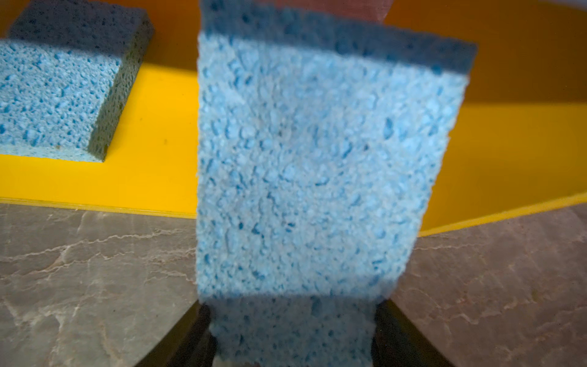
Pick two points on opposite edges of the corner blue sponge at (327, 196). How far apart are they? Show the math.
Physical size ~ 6.7 cm
Opposite edges: (198, 173), (423, 214)
Apparent size = sqrt((423 - 198)**2 + (214 - 173)**2) = 229 px
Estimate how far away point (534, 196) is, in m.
0.08
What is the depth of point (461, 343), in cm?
13.1
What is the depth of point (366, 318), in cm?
7.1
